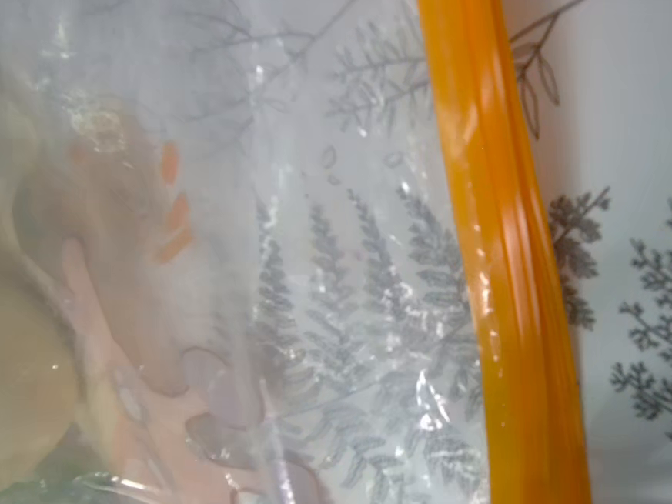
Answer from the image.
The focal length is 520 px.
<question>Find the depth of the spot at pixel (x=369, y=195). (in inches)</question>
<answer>4.2 in</answer>
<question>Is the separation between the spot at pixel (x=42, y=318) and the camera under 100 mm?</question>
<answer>no</answer>
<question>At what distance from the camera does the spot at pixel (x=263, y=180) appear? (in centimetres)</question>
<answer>12.8 cm</answer>
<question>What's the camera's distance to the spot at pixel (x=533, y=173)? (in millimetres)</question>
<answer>80 mm</answer>
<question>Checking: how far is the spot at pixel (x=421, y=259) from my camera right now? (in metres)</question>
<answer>0.102 m</answer>
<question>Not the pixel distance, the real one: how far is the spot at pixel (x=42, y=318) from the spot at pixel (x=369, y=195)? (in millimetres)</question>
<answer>164 mm</answer>
